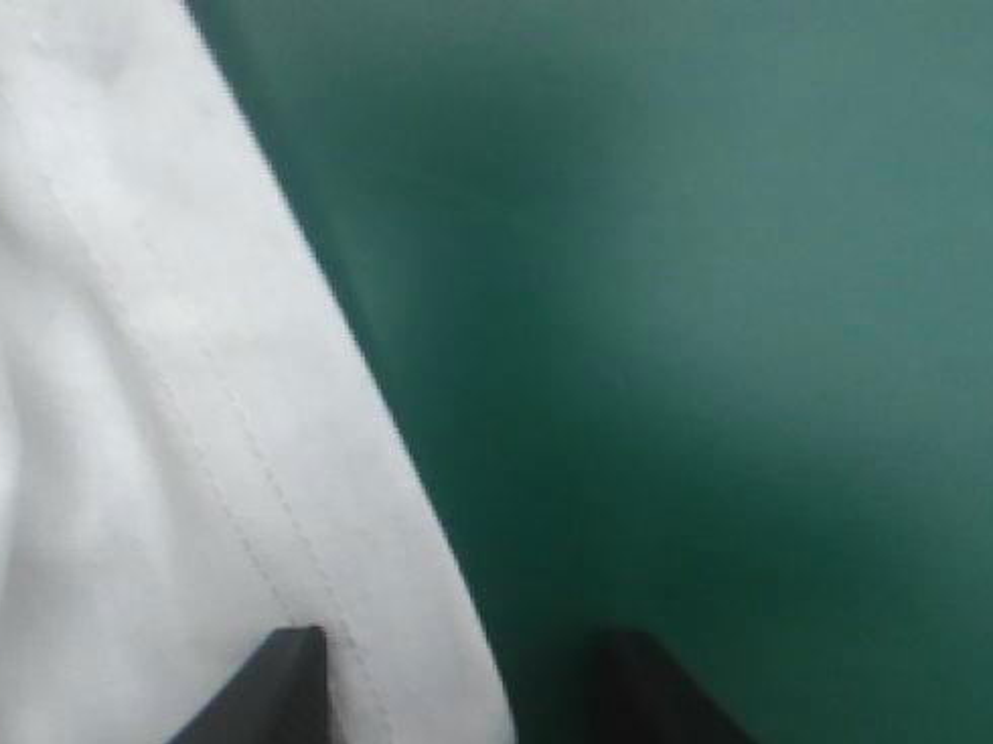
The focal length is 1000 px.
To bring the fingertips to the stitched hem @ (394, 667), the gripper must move 0.008 metres to the left, 0.007 metres up and 0.003 metres back.
